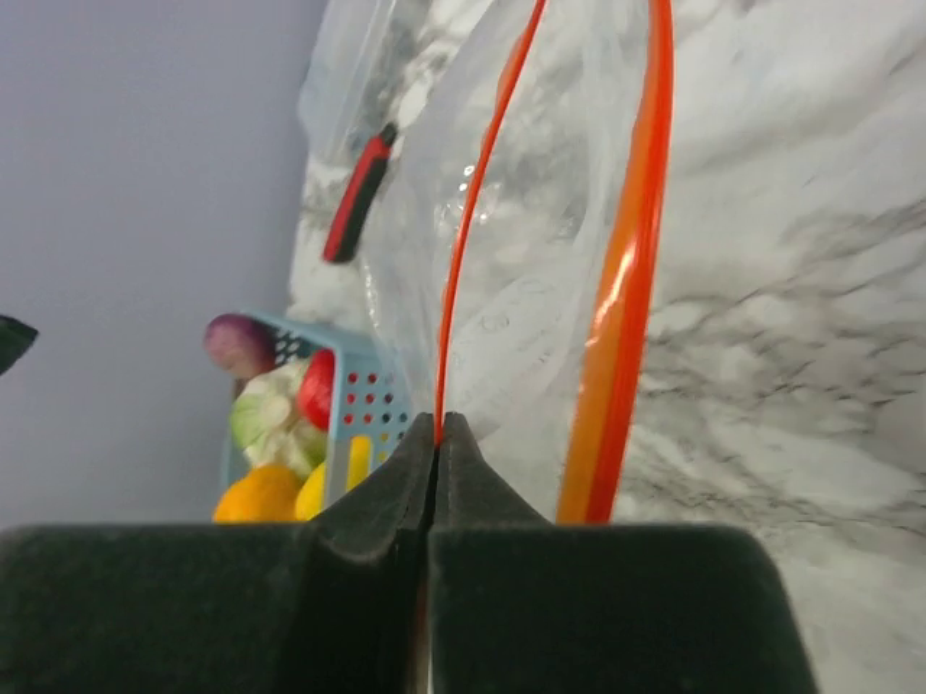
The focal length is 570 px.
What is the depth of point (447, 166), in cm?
42.8
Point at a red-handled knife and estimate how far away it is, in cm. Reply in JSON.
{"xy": [358, 193], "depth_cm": 54.3}
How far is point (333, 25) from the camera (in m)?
0.575
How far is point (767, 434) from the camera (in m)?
0.229
